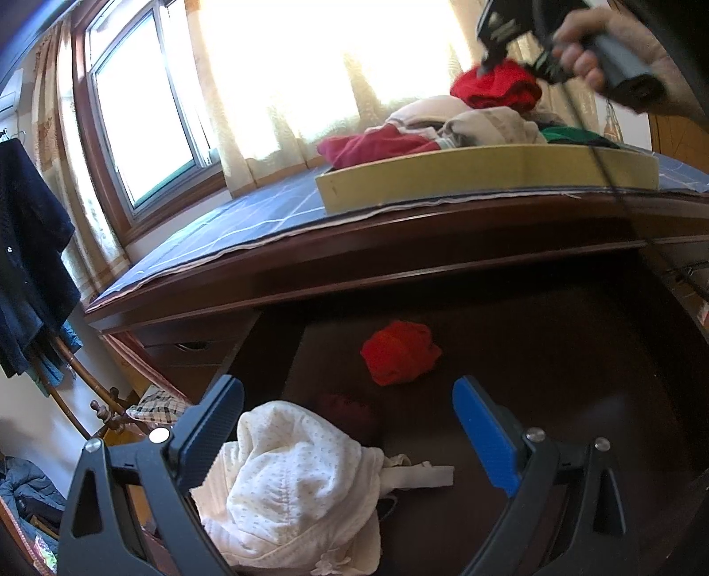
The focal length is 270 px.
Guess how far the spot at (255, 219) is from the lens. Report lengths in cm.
27.7 cm
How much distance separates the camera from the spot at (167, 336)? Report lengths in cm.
35.1 cm
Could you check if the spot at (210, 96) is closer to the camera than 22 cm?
No
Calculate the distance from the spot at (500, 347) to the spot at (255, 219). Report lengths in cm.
28.9 cm
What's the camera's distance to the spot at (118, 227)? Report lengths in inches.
37.3 in
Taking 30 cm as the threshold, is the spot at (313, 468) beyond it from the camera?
No
